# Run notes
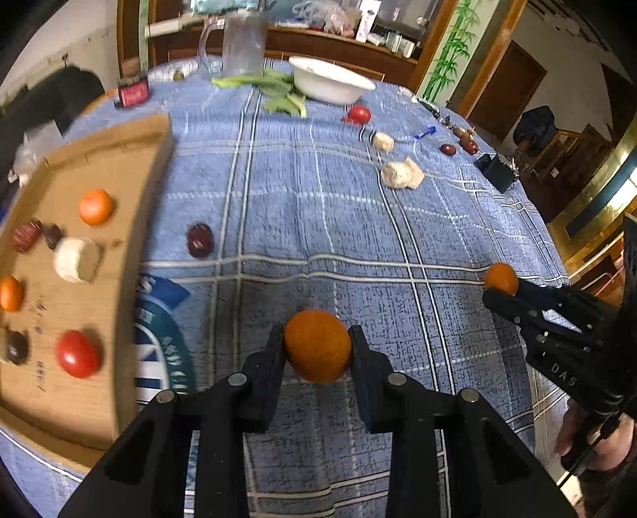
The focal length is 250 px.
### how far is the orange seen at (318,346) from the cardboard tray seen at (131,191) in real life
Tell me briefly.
About 8.5 in apart.

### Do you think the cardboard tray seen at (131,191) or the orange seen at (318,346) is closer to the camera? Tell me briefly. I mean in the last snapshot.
The orange is the nearer one.

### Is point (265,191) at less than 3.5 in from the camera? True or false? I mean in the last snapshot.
False

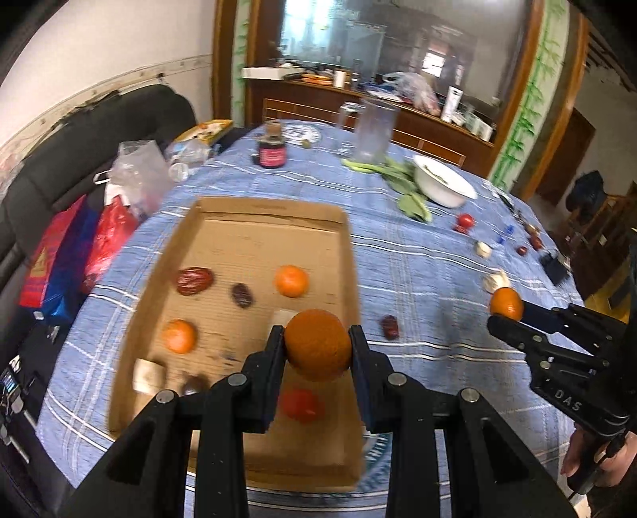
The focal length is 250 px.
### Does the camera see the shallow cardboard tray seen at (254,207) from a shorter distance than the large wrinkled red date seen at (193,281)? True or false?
False

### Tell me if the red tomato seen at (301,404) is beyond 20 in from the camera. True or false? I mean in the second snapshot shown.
False

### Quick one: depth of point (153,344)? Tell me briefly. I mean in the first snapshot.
Around 4.8 in.

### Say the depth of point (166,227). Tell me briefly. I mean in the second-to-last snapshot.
Its depth is about 6.6 in.

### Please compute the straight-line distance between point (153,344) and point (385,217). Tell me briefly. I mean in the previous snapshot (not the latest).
Approximately 8.5 in.

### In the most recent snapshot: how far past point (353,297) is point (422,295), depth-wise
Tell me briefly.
Point (422,295) sits 1.8 in further back.

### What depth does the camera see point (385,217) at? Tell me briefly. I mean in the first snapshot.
Depth: 8.8 in.

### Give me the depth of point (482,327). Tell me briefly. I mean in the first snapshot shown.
It's about 7.2 in away.

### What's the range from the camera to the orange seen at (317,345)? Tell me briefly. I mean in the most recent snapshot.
It's 3.9 in away.

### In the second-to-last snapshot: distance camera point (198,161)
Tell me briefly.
It's about 8.3 in away.

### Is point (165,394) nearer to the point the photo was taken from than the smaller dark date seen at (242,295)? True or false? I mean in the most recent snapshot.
True

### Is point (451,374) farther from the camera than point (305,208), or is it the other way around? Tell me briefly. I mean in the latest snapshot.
I think point (305,208).

